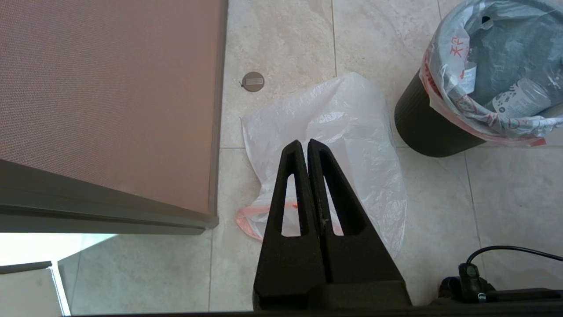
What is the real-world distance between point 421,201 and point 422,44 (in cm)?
45.7

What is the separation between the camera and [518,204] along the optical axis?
2.211 ft

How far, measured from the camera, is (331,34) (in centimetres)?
81.6

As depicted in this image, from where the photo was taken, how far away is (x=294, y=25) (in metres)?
0.819

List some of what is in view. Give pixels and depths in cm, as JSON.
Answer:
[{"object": "bin", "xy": [422, 127], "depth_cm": 61.6}]

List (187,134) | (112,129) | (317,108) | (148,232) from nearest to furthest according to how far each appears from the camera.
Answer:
(112,129) → (148,232) → (187,134) → (317,108)

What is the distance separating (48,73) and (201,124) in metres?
0.375

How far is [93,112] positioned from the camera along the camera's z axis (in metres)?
0.252

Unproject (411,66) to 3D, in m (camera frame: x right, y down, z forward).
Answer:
(0.365, -0.270, 0.794)

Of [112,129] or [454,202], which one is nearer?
[112,129]

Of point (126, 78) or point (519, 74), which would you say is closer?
point (126, 78)

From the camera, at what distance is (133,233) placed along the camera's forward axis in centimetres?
35.7

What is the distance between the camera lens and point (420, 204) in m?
0.681

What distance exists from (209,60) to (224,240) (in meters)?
0.406

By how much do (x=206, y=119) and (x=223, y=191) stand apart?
17.8 cm

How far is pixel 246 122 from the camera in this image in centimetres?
71.0

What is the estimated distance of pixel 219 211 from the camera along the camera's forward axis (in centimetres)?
67.7

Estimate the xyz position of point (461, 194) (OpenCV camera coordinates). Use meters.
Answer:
(0.435, 0.071, 0.684)
